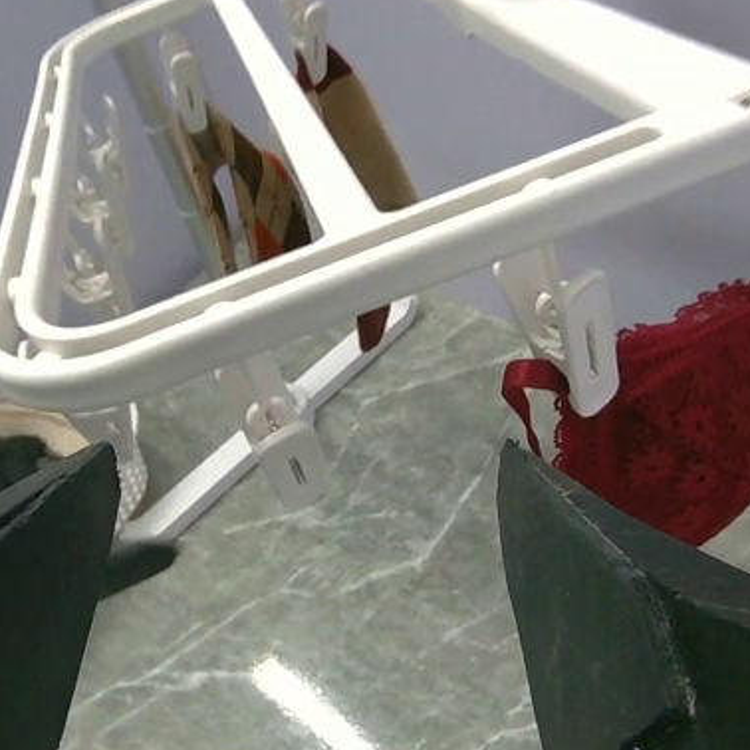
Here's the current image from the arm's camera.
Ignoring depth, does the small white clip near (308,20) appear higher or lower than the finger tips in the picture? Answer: higher
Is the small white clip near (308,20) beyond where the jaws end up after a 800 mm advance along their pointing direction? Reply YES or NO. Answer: NO
